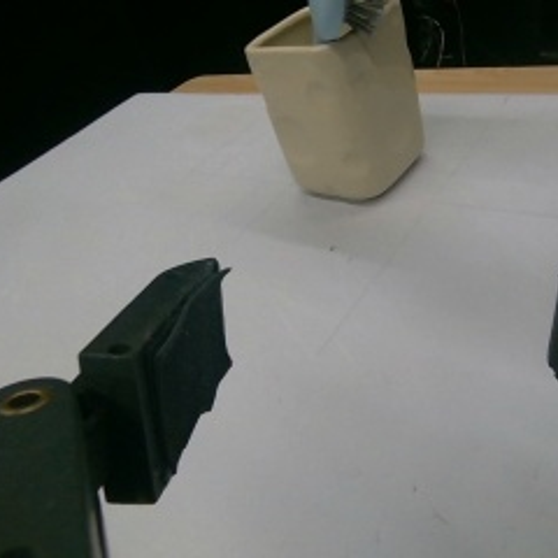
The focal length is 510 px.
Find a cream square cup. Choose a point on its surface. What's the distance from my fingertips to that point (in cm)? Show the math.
Where the fingertips would meet: at (387, 308), depth ≈ 11.2 cm
Cream square cup: at (335, 87), depth ≈ 28.5 cm
Forward = object depth - fingertip depth = 28.5 - 11.2 = 17.3 cm
Right of the fingertips ≈ -1.5 cm
Down from the fingertips ≈ -11.4 cm
Total distance = sqrt(forward^2 + right^2 + down^2) = sqrt(17.3^2 + (-1.5)^2 + (-11.4)^2) = 20.8 cm
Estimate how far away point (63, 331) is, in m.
0.328
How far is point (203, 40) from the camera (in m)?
1.557
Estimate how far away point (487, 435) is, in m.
0.201
